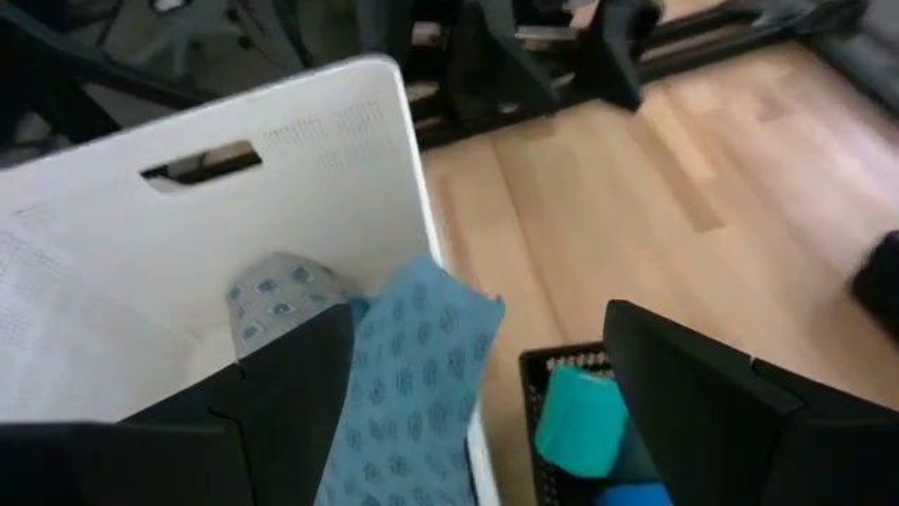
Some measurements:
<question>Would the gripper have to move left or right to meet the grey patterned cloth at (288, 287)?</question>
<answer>Left.</answer>
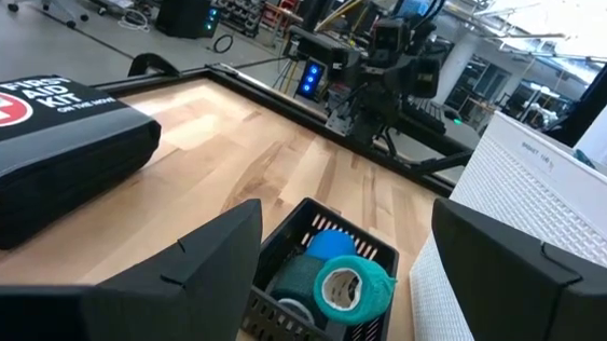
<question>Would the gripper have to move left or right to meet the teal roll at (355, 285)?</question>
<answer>Right.</answer>
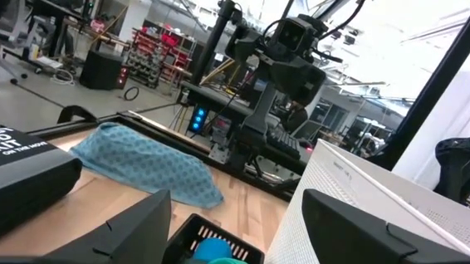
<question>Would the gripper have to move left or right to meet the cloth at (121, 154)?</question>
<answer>Left.</answer>
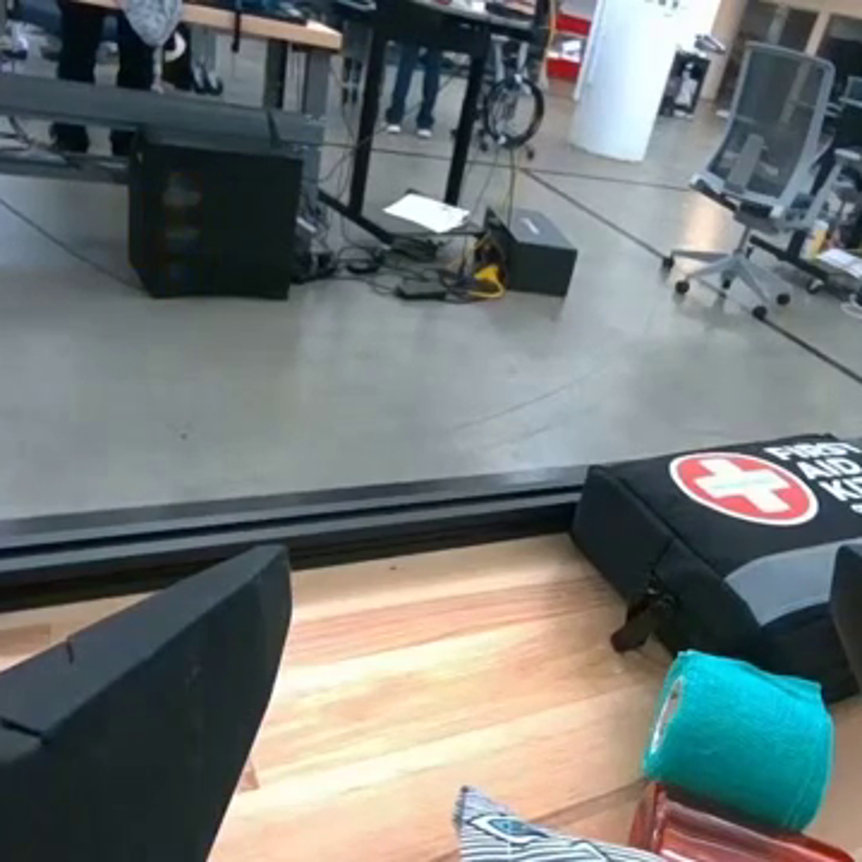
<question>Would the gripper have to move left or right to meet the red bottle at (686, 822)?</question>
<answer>Right.</answer>
